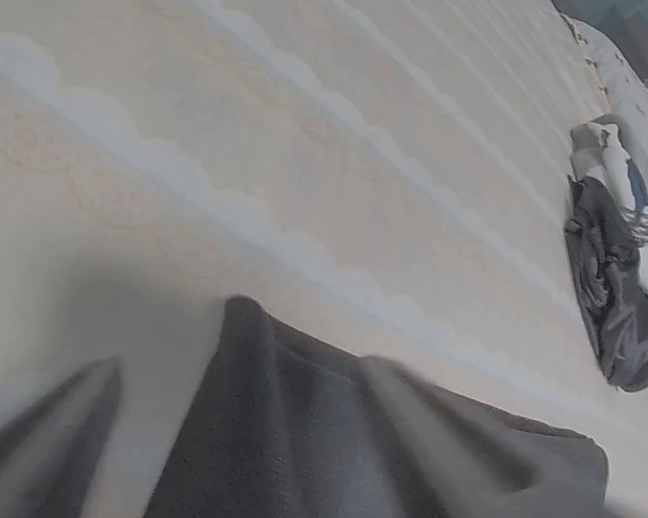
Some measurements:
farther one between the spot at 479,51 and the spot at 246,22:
The spot at 479,51.
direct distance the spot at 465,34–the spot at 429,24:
7.4 cm.
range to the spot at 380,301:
17.2 cm.
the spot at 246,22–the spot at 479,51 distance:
28.1 cm.
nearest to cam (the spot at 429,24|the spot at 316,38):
The spot at 316,38.
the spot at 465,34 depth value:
33.4 cm.
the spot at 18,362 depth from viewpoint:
8.1 cm.
